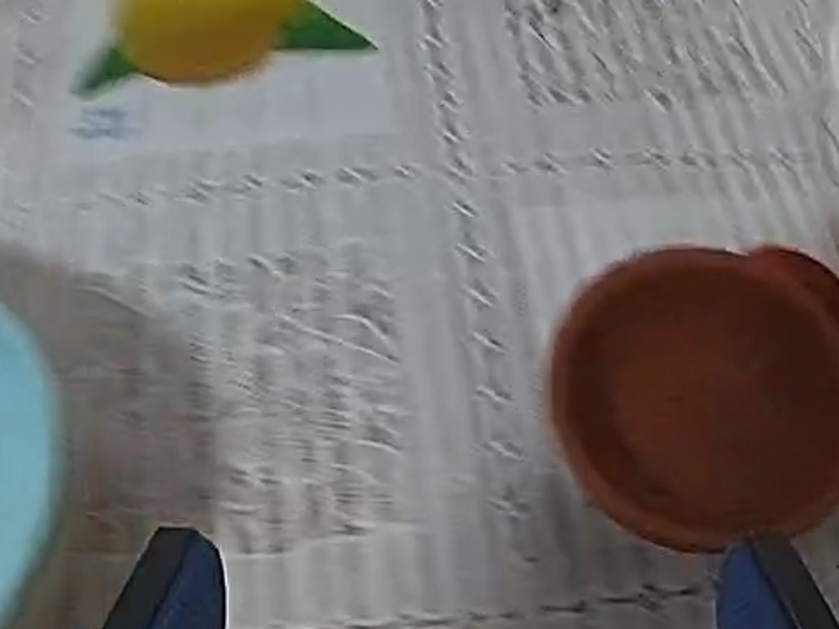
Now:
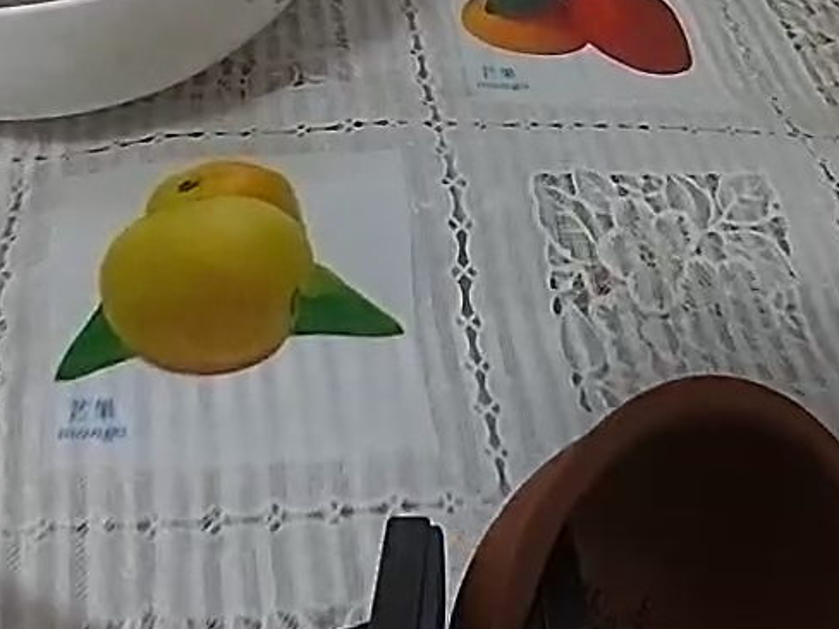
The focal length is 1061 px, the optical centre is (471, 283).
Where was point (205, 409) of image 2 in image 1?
[199, 110]
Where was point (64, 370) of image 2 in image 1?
[81, 89]
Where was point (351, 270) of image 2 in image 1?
[331, 3]
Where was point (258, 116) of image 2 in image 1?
out of view
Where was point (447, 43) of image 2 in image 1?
out of view
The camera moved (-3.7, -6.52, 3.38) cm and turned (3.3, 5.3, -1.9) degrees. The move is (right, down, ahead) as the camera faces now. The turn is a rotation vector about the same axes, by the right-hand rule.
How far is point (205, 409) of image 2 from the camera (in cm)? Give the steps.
In image 1: (199, 110)
Lens distortion: too large to triangulate
Estimated depth ≈ 24.7 cm
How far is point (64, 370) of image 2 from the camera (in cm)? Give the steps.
In image 1: (81, 89)
Lens distortion: too large to triangulate
Estimated depth ≈ 24.5 cm
